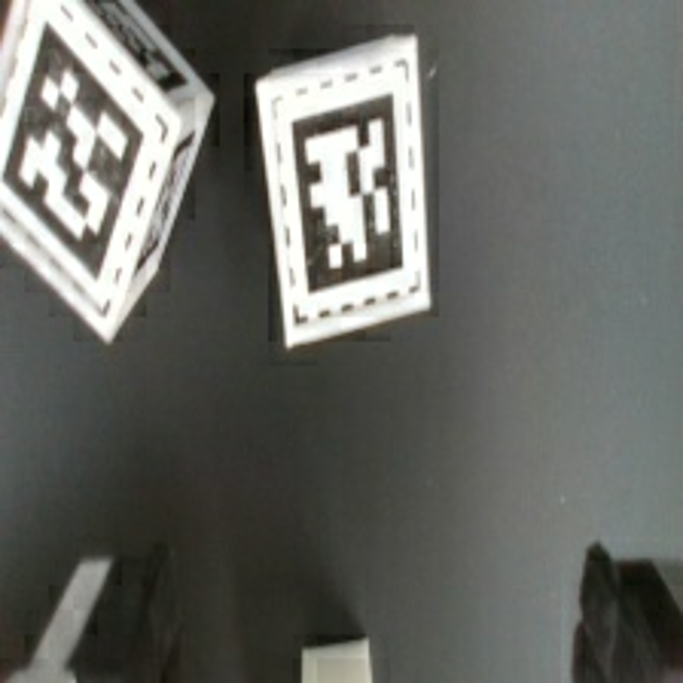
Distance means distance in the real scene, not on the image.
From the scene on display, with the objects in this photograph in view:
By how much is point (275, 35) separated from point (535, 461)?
100mm

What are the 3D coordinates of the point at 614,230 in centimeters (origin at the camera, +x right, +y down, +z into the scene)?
(7.3, -1.6, 13.1)

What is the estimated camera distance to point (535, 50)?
0.121m

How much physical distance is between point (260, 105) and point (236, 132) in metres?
0.033

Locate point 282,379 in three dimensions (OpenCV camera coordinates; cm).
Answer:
(-1.8, 0.7, 13.4)

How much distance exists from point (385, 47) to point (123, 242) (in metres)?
0.055

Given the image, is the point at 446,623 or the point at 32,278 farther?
the point at 446,623

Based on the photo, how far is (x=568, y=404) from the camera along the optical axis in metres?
0.140

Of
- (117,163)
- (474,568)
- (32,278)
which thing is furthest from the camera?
(474,568)

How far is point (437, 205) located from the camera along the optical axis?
12.7 cm

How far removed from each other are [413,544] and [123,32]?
0.108 meters

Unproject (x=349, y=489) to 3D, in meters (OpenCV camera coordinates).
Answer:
(0.001, 0.025, 0.142)

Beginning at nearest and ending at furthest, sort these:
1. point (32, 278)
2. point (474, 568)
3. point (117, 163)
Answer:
point (117, 163), point (32, 278), point (474, 568)

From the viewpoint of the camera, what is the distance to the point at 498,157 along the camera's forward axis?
12.6 cm

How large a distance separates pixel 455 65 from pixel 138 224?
0.077 meters

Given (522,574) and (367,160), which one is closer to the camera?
(367,160)

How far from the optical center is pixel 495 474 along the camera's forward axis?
144 millimetres

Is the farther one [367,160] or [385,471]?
[385,471]

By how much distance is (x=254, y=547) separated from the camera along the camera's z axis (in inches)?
5.65

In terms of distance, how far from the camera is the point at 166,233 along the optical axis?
120 mm

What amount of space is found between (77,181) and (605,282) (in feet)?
0.426

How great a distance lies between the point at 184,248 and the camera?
0.125m

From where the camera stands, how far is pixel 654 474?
0.481ft
